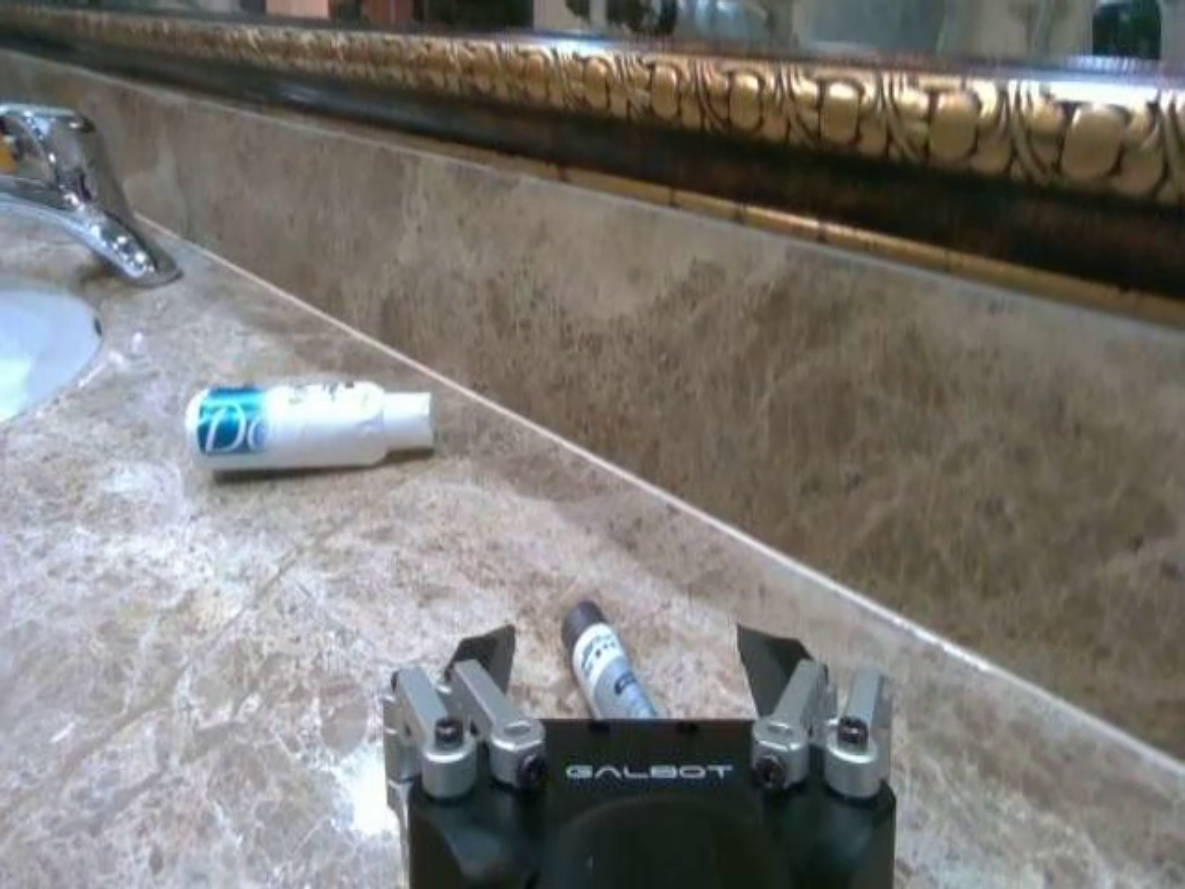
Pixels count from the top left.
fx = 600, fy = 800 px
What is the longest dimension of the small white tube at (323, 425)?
14.0 cm
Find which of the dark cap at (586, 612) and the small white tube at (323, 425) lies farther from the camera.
the small white tube
